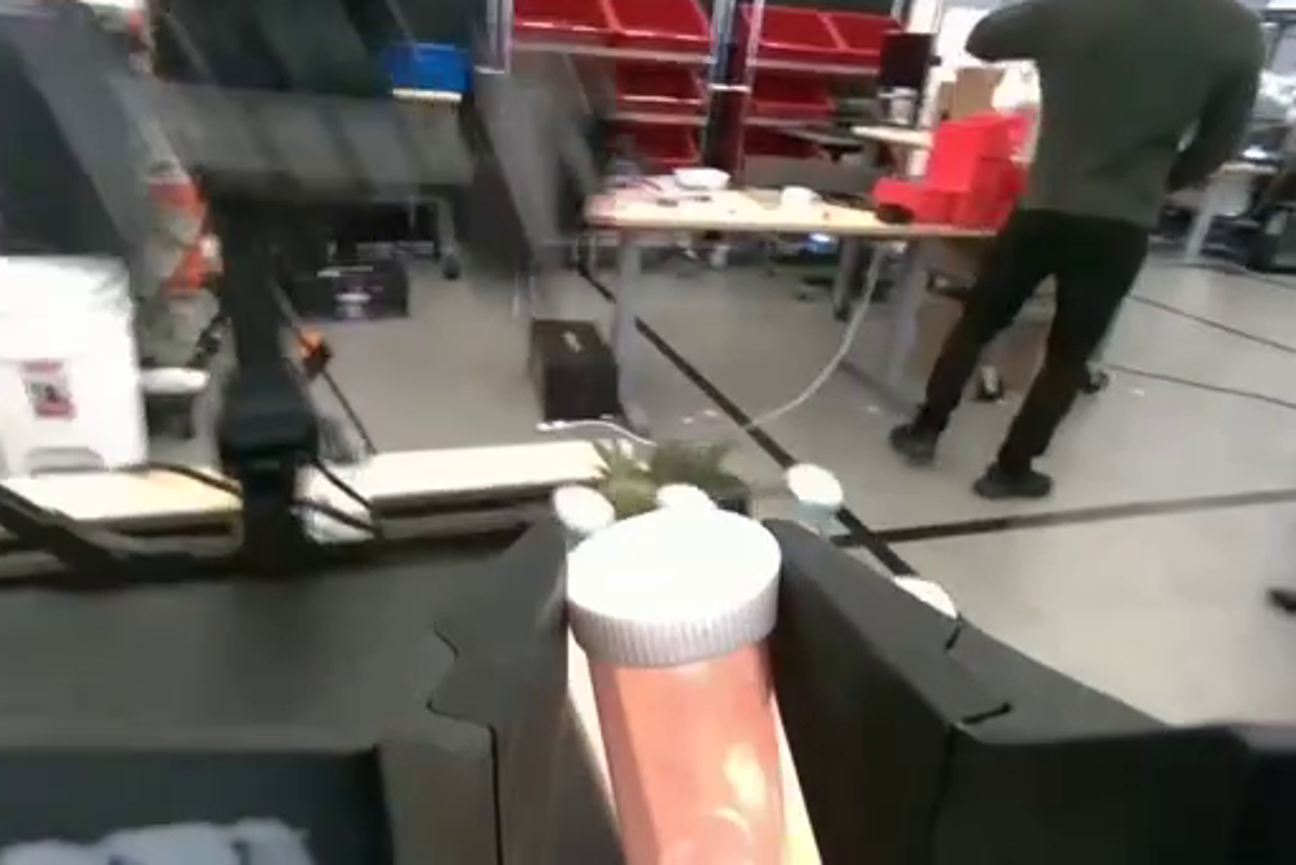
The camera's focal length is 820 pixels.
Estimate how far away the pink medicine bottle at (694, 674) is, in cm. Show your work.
Real span ≈ 2.0 cm
Opposite edges: (593, 677), (770, 673)
Span in pixels = √((770 - 593)² + (677 - 673)²) = 177 px
Distance = focal length · real span / span in pixels = 820 · 2.0 / 177 = 9.3 cm
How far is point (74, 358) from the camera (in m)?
2.14
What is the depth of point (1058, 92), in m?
2.12
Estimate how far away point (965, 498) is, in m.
2.67
